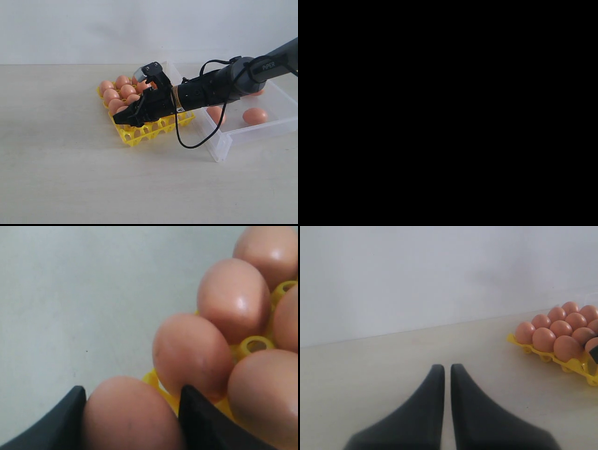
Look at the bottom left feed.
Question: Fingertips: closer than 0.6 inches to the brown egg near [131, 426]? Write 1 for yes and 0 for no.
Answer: 0

